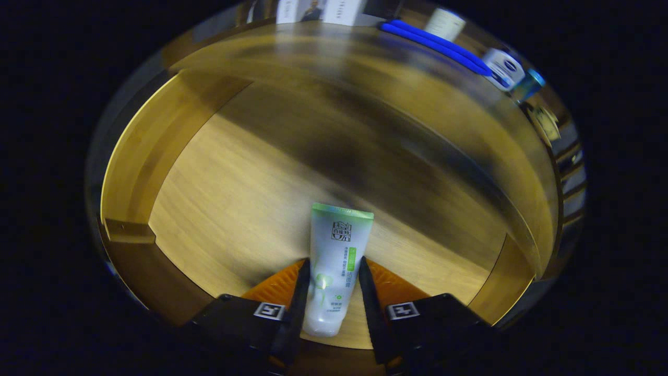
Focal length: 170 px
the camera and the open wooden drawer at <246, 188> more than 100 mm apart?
yes
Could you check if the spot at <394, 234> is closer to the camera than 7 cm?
no
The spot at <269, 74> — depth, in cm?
18.0 cm
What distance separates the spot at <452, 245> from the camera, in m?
0.153 m
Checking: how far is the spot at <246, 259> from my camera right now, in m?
0.133 m
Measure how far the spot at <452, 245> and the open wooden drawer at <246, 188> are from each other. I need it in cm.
22.8 cm
